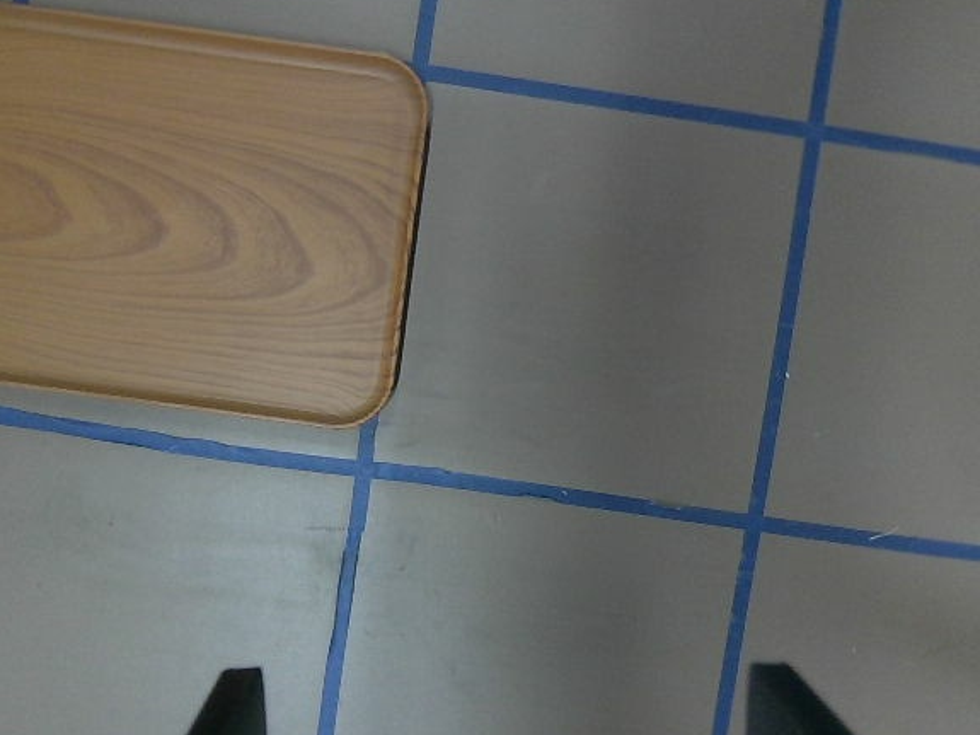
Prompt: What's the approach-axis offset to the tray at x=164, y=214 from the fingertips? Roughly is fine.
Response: Estimated 13 in.

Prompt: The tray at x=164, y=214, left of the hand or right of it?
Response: Left!

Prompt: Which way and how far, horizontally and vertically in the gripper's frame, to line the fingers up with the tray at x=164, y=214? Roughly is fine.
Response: It's 7 in to the left and 5 in up.

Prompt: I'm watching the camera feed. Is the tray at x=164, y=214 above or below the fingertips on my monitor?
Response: The tray at x=164, y=214 appears above the fingertips in the 2D image.

